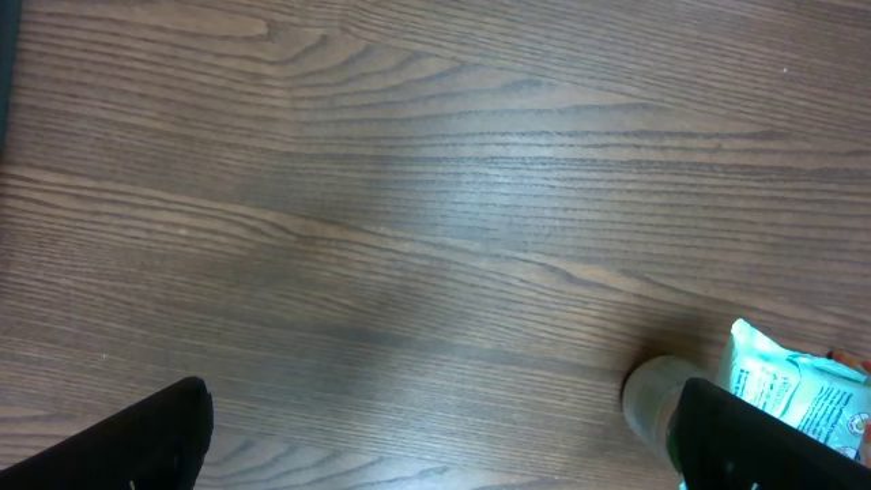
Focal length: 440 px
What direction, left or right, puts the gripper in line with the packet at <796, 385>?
Right
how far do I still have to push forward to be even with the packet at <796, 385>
17.4 centimeters
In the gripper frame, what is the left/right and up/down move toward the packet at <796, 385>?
Right by 26.5 centimeters / down by 16.1 centimeters
